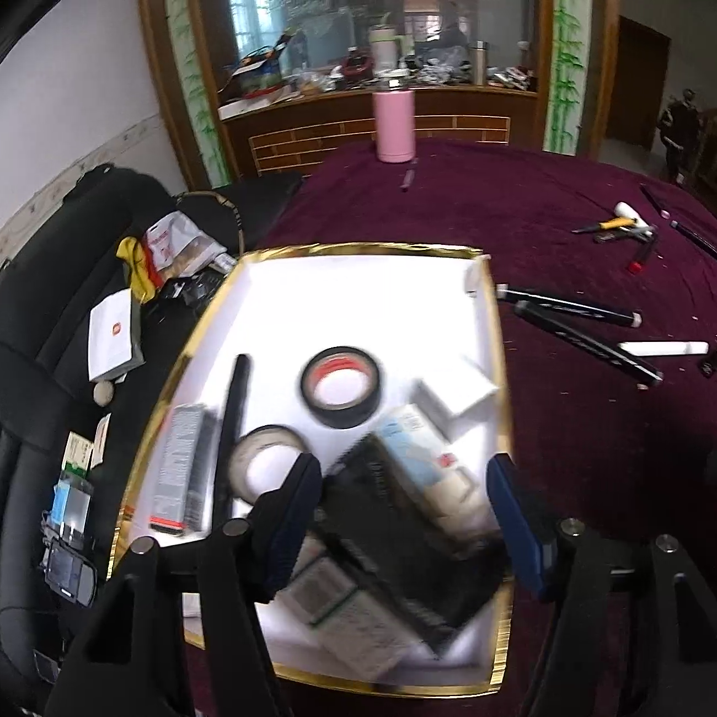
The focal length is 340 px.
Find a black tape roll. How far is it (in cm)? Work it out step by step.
Position in the image: (349, 414)
Endpoints: (300, 387), (380, 387)
Size in the image = 380 - 300 = 80 px
Real size ≈ 5.7 cm
Depth = focal length * real size / size in the image = 340 * 5.7 / 80 = 24.2 cm
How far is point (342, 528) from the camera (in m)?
0.15
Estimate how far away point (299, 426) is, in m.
0.23
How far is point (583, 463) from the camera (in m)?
0.21
